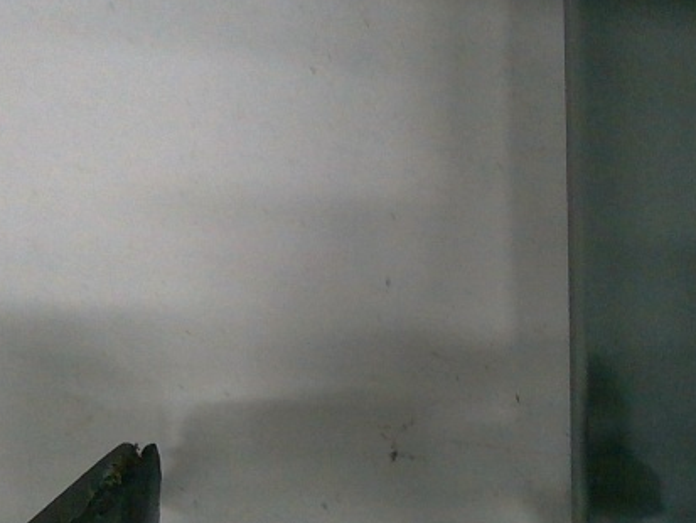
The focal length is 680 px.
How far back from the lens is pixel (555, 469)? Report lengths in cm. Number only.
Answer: 11.1
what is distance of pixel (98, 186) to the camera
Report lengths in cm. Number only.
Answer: 11.4
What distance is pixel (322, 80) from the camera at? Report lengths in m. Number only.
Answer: 0.123
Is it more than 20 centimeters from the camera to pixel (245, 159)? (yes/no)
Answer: no
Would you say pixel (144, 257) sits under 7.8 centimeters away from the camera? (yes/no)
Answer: no
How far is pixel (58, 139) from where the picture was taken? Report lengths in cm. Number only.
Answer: 11.5
